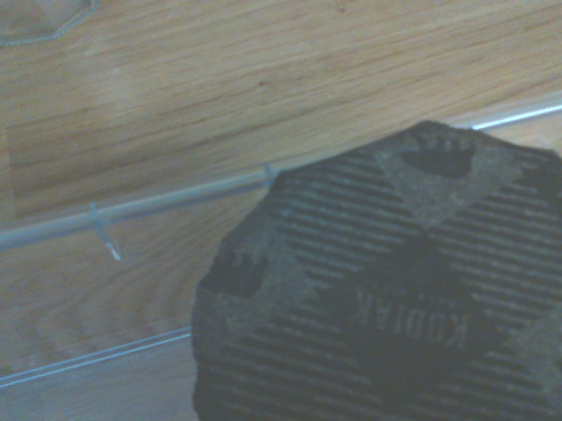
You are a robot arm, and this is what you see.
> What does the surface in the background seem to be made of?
It seems to be made of light brown wood or a wood-look material.
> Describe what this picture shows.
A dark, striped object with the upside-down word KODIAK on it sits in front of a light wooden surface, with clear plastic-looking edges running across the view.
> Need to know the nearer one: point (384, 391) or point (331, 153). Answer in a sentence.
Between point (384, 391) and point (331, 153), the one closer to the camera is point (384, 391).
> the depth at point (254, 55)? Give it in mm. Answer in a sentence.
From the viewpoint of this photo, point (254, 55) is 224 mm away.
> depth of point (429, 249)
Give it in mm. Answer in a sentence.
Measured from the camera, point (429, 249) is 104 mm away.
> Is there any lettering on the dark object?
Yes, there is.
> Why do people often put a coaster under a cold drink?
It keeps moisture from the glass from marking the table.
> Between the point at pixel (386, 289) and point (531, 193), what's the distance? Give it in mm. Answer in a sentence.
The real-world distance between the point at pixel (386, 289) and point (531, 193) is approximately 36 mm.
